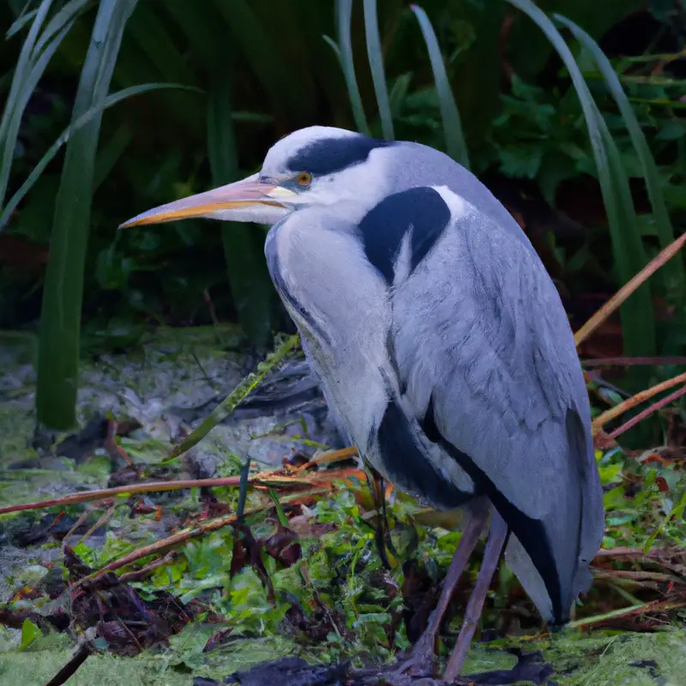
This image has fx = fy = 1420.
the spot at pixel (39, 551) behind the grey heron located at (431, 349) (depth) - 214 mm
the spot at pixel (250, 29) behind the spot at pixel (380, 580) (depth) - 291 mm
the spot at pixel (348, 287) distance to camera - 992 mm
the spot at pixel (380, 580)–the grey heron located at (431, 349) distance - 210 mm
